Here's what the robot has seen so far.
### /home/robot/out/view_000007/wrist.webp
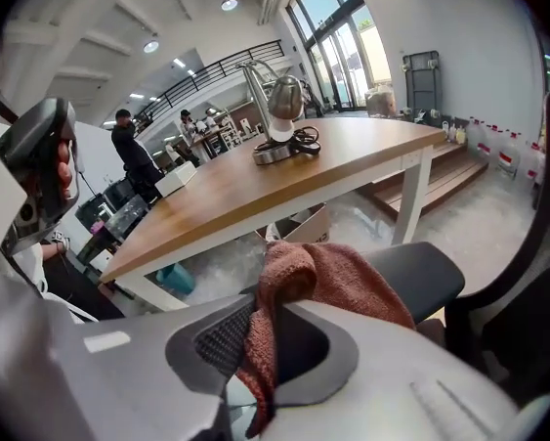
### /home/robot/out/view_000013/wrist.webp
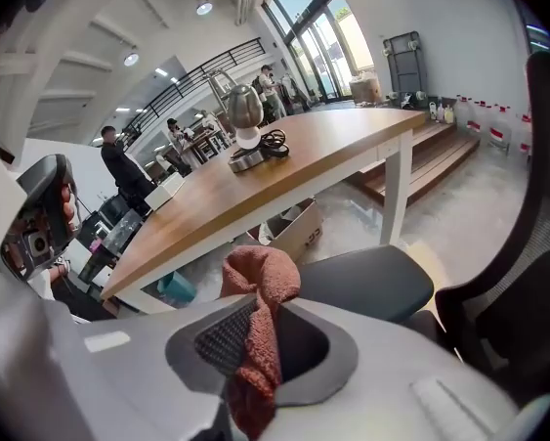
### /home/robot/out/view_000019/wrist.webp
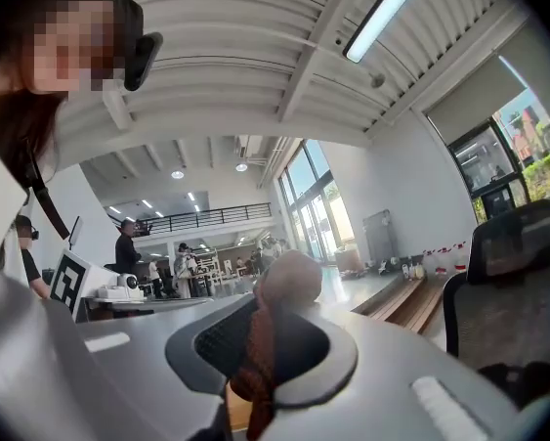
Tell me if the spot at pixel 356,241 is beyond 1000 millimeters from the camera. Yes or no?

Yes.

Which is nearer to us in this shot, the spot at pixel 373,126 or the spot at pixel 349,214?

Closer: the spot at pixel 373,126

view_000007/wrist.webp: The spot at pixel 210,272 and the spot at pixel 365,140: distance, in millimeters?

About 1356 millimeters, straight-line.

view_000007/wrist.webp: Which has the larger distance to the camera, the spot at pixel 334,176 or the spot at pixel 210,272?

Farther: the spot at pixel 210,272

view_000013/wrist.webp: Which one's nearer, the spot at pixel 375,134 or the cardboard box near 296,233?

The spot at pixel 375,134, I think.

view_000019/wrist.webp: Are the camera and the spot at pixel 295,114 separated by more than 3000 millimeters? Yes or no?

No.

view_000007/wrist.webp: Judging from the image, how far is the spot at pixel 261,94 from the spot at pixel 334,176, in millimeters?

Just about 280 millimeters.

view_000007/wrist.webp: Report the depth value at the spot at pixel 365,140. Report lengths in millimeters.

Maybe 266 millimeters.

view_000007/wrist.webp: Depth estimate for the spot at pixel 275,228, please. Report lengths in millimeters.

1010 millimeters from the camera.

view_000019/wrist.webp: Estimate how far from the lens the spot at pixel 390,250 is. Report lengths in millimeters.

It's 2295 millimeters away.

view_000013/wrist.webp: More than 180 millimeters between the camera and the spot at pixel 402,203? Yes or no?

Yes.

